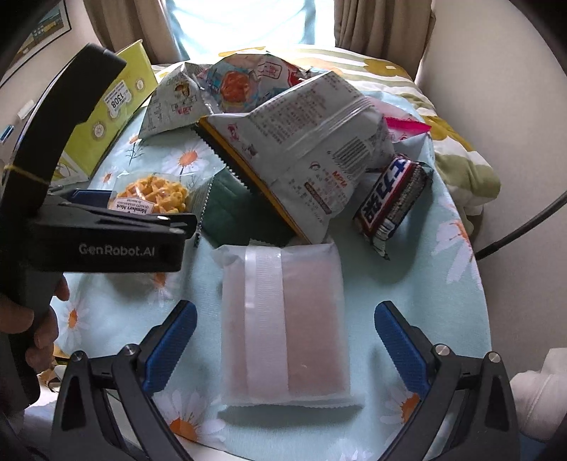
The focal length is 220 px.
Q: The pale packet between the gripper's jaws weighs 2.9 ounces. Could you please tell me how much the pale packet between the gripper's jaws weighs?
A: The packet weighs 2.9 ounces.
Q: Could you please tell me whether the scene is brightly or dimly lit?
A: Brightly lit
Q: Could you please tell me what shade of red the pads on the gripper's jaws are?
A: They are blue, not red.
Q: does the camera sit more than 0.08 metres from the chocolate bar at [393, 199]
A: Yes.
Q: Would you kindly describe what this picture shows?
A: A black gripper with two jaws reaches towards a pale, translucent packet on a daisy-patterned cloth, with several other wrapped packages behind it.
